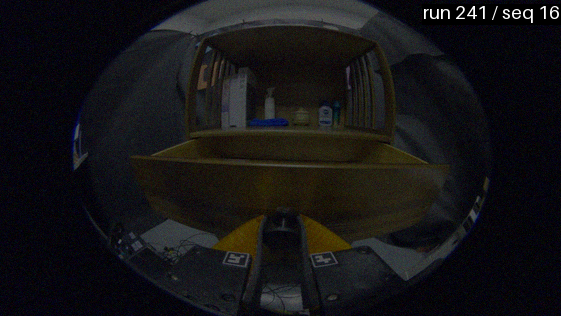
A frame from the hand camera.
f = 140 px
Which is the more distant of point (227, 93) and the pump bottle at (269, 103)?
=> The pump bottle at (269, 103) is the farther one.
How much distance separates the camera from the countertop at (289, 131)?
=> Somewhere near 29.8 cm.
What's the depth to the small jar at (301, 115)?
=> Close to 53.4 cm.
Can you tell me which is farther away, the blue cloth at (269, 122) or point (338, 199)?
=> My answer is the blue cloth at (269, 122).
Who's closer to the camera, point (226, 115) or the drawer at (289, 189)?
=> the drawer at (289, 189)
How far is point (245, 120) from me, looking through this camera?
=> Around 46.5 cm.
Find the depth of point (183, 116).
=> Maybe 78.7 cm.
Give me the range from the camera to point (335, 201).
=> I'd say 13.7 cm.
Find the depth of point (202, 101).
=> Estimated at 85.1 cm.
